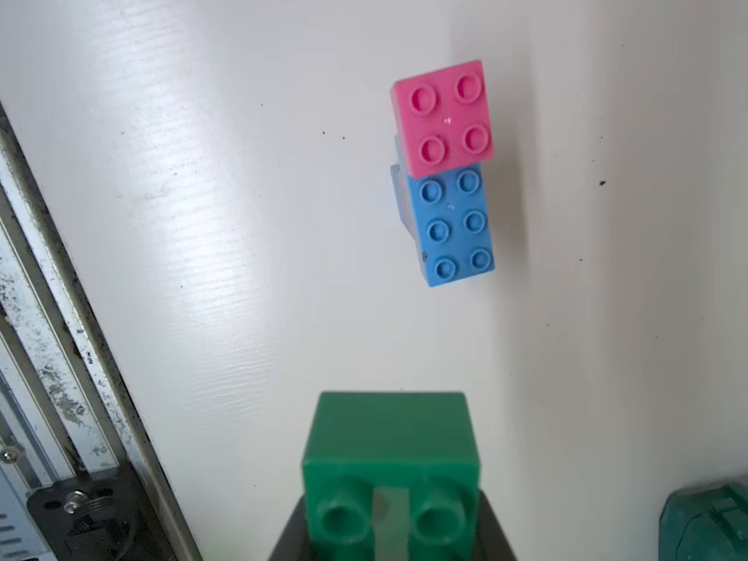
Is the pink brick located at (445, 115) more than 20 mm in width? Write 1 for yes and 0 for no. 1
How far is the pink brick located at (445, 115) away from the green brick located at (392, 499)? Report lengths in millimeters. 133 mm
The green brick located at (392, 499) or the light-blue brick located at (457, 228): which one is nearer the camera? the green brick
How far is the pink brick located at (445, 115) from where the picture was taken? Report lengths in millimeters. 158 mm
